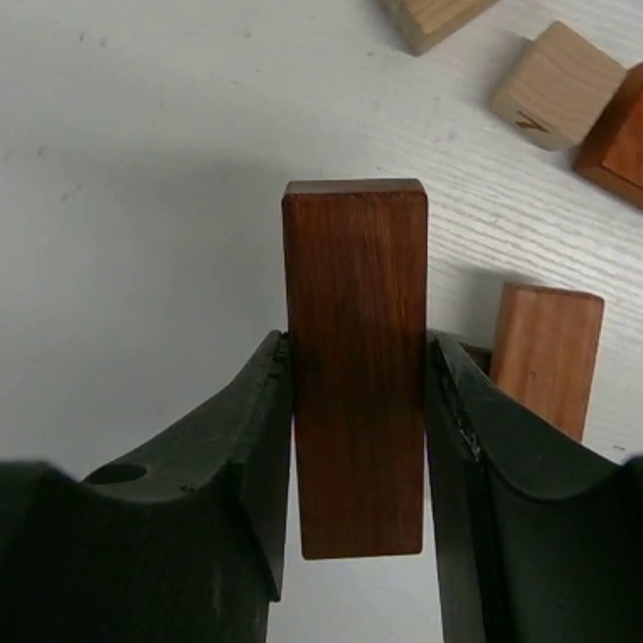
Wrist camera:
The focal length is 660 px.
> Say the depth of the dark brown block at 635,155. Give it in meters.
0.214 m
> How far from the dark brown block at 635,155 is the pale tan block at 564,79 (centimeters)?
3.4 cm
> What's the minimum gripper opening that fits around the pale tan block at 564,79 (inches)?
1.2 in
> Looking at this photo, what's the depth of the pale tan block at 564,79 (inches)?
8.4 in
